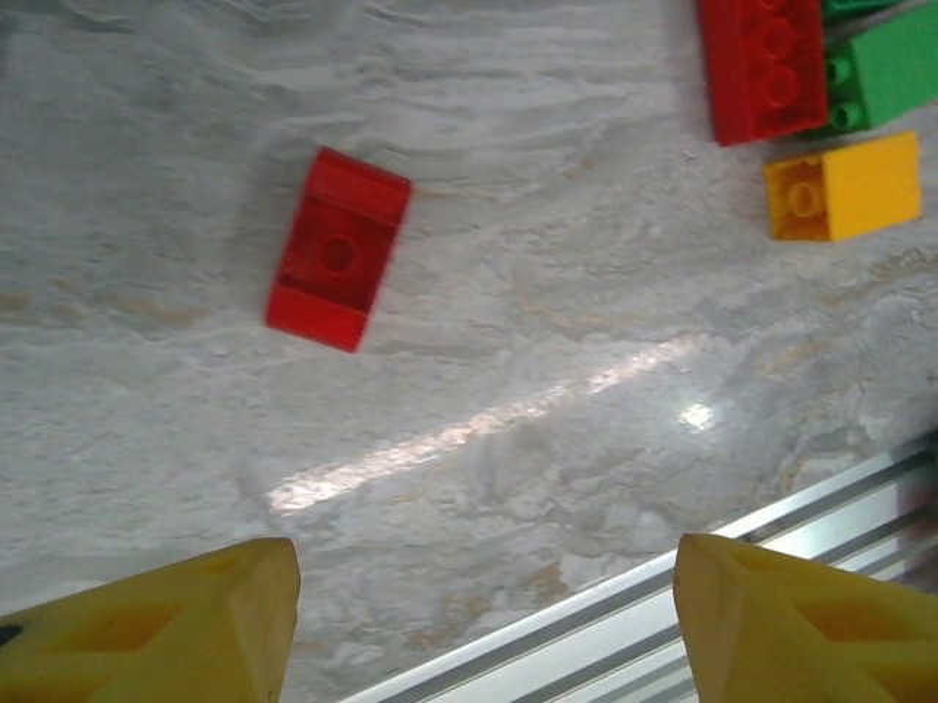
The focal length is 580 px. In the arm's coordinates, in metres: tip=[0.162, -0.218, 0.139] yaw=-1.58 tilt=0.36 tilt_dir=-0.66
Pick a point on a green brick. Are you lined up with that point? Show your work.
Green brick: at (881, 69)
Spot straight below the gripper: (408, 390)
Error right in the picture ~ 0.161 m
Error up in the picture ~ 0.113 m
Picture right, in the arm's axes = (cos(yaw), sin(yaw)) = (cos(-1.58), sin(-1.58)) = (-0.009, -1.000)
Picture up, in the arm's axes = (-sin(yaw), cos(yaw)) = (1.000, -0.009)
Move = error right * picture right + error up * picture up = 0.161 * (-0.009, -1.000) + 0.113 * (1.000, -0.009) = (0.112, -0.162) m
Goal = tip + move = (0.162, -0.218) + (0.112, -0.162) = (0.274, -0.380) m
Length of the move = sqrt(0.112**2 + (-0.162)**2) = 0.197 m
Lined up (within 0.02 m)? 0.197 >= 0.02, so no
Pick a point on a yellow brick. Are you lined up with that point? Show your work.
Yellow brick: at (852, 191)
Spot straight below the gripper: (408, 390)
Error right in the picture ~ 0.156 m
Error up in the picture ~ 0.072 m
Picture right, in the arm's axes = (cos(yaw), sin(yaw)) = (cos(-1.58), sin(-1.58)) = (-0.009, -1.000)
Picture up, in the arm's axes = (-sin(yaw), cos(yaw)) = (1.000, -0.009)
Move = error right * picture right + error up * picture up = 0.156 * (-0.009, -1.000) + 0.072 * (1.000, -0.009) = (0.071, -0.157) m
Goal = tip + move = (0.162, -0.218) + (0.071, -0.157) = (0.233, -0.375) m
Length of the move = sqrt(0.071**2 + (-0.157)**2) = 0.172 m
Lined up (within 0.02 m)? 0.172 >= 0.02, so no
